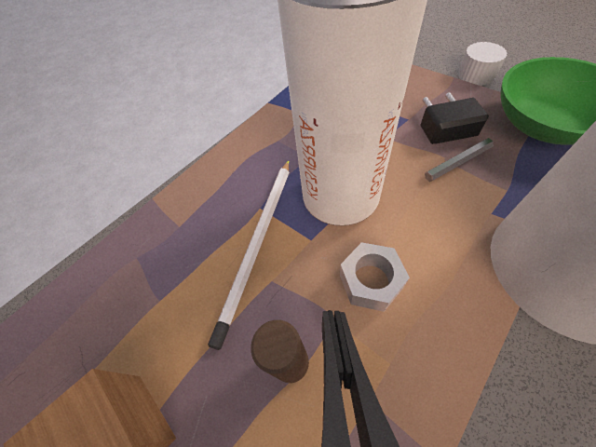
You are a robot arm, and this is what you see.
Of the bowl located at (550, 98) and the block located at (99, 416), the one sitting further away is the bowl.
For the can located at (346, 96) versus the point at (566, 72), closer to the camera is the can located at (346, 96).
Comparing the pencil located at (248, 263) with the point at (169, 198), the object at greater depth is the point at (169, 198).
From the lens, the plug located at (453, 119) is about 21.3 cm away.
Compared with the cylinder located at (279, 351), the nut located at (381, 262) is farther from the lens by 6.1 cm.
The point at (174, 418) appears at a camera distance of 14.9 cm.
The difference in camera distance, the point at (223, 290) minus the point at (414, 24), is 8.3 cm.
